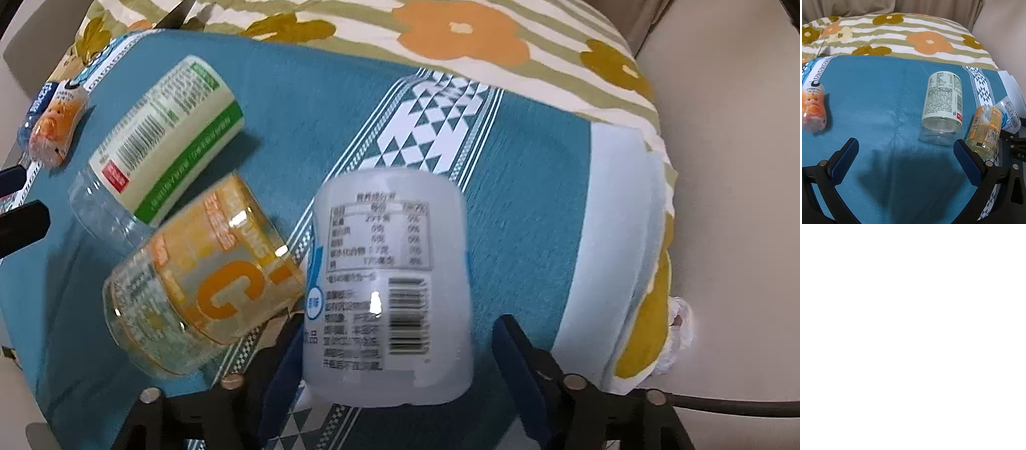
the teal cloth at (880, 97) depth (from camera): 20.4 centimetres
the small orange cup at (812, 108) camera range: 12.7 centimetres
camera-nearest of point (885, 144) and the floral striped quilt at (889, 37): point (885, 144)
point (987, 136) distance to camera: 13.7 centimetres
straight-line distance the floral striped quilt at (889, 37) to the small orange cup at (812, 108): 63.5 centimetres
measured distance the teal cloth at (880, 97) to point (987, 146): 20.0 centimetres
